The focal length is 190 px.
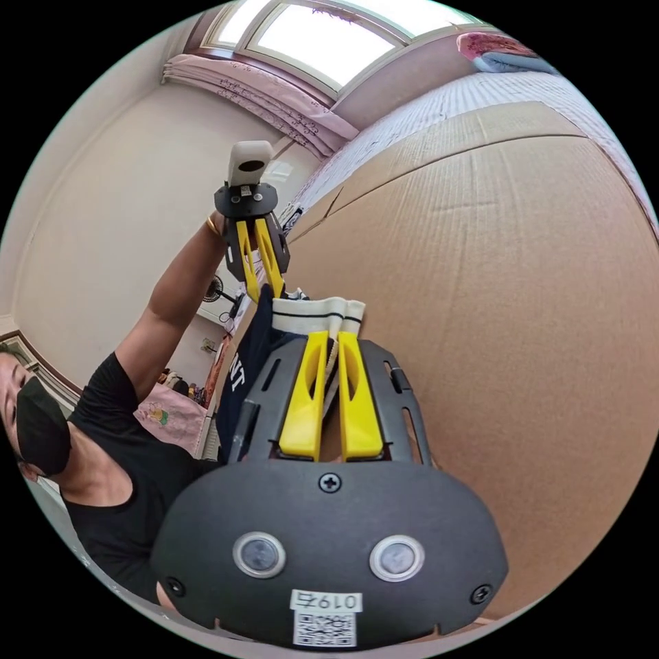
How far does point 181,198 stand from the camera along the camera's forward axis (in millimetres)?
1497

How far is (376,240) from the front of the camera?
340 mm

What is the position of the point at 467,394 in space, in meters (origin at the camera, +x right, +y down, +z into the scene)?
(0.114, 0.052, 0.134)

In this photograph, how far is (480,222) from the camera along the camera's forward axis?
0.174 m

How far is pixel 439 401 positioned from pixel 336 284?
299mm

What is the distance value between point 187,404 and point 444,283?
195.9cm

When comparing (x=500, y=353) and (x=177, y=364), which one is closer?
(x=500, y=353)

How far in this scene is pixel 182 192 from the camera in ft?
4.866

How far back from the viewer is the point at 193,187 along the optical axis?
153.2cm

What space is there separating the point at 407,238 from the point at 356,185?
50.7 centimetres

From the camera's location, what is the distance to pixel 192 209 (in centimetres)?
159.1

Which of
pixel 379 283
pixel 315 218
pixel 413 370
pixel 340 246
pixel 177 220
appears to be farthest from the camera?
pixel 177 220

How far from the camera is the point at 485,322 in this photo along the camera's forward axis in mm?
143

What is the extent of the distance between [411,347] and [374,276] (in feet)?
0.487

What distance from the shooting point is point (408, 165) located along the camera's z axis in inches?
14.60

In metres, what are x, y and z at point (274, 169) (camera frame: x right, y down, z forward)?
(-0.749, -2.144, 1.933)

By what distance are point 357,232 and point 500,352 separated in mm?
394

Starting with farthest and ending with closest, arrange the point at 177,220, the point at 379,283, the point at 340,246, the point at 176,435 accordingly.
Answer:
the point at 177,220, the point at 176,435, the point at 340,246, the point at 379,283

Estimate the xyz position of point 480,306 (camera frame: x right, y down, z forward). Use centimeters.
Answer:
(14.2, -2.5, 15.2)

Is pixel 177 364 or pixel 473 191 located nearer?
pixel 473 191

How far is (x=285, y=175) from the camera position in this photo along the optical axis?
200.5 cm

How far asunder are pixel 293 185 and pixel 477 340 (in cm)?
279.9

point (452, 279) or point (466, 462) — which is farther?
point (452, 279)
